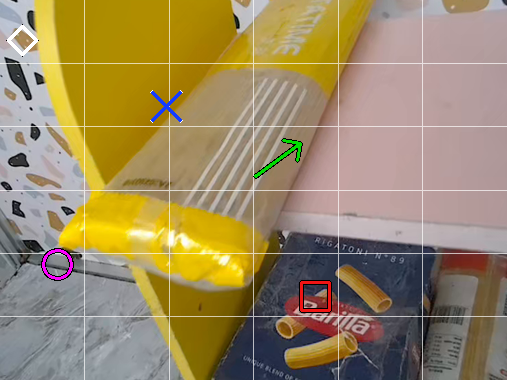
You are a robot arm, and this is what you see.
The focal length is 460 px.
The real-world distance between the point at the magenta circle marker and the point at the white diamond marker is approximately 16.4 inches.
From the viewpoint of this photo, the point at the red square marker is 16.6 inches away.
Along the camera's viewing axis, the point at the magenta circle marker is 33.6 inches out.
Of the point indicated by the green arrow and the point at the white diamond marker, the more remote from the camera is the point at the white diamond marker.
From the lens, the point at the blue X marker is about 11.3 inches away.
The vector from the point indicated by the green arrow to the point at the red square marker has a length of 9.0 inches.
